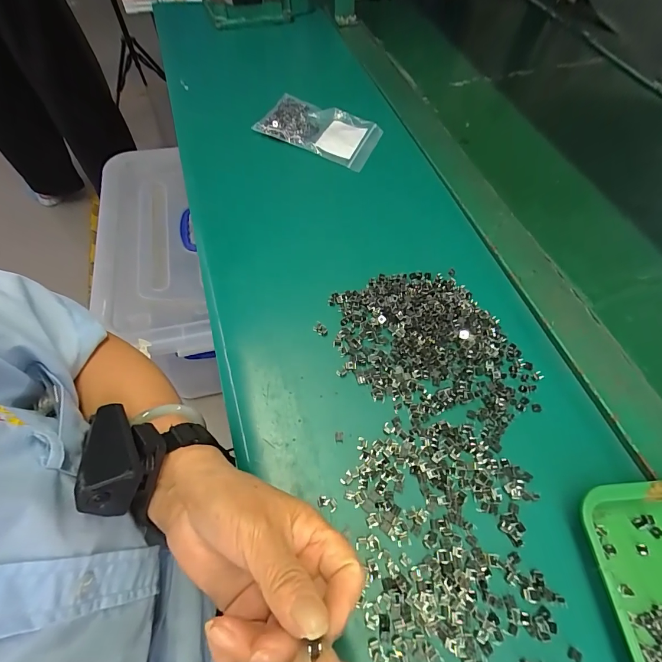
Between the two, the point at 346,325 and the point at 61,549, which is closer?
the point at 61,549

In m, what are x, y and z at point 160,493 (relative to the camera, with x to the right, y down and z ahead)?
(-0.110, 0.105, 0.233)

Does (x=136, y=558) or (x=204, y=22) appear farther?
(x=204, y=22)

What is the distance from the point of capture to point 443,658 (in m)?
0.218

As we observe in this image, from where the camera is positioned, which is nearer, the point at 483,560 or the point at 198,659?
the point at 483,560

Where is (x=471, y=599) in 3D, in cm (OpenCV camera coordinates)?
(9.1, 17.4, 23.3)

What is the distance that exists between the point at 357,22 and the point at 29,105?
3.201ft

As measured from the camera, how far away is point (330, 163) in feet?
1.524

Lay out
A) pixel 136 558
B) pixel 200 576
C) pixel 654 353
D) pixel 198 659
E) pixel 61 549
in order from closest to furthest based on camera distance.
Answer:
pixel 61 549
pixel 200 576
pixel 136 558
pixel 198 659
pixel 654 353

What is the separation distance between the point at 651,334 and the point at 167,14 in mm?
947

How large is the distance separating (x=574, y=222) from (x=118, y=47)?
199.9cm

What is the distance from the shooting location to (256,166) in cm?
85.0

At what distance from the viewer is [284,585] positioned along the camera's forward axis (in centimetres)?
17.6

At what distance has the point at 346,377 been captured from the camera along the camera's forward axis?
12.23 inches

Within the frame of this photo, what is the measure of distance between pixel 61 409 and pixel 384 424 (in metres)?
0.226

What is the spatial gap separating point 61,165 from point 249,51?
2.980 feet

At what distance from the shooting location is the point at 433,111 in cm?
52.7

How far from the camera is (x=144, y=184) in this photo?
0.929m

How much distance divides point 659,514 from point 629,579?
0.054 metres

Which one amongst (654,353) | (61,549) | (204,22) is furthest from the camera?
(204,22)

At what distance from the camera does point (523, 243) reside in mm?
403

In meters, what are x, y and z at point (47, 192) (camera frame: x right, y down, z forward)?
(-1.066, -0.520, 1.353)

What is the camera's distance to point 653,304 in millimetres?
376
